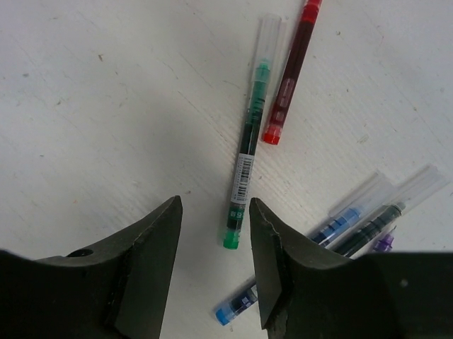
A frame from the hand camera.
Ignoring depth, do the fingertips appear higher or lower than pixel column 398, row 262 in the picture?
In the picture, the fingertips appear higher than pixel column 398, row 262.
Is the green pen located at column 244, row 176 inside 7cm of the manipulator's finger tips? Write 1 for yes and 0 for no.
1
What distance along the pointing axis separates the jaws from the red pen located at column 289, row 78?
0.068m.
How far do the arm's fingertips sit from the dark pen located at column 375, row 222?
The fingertips are 0.111m from the dark pen located at column 375, row 222.
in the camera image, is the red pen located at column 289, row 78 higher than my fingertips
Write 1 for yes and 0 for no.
1.
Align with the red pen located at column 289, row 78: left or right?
Looks like right.
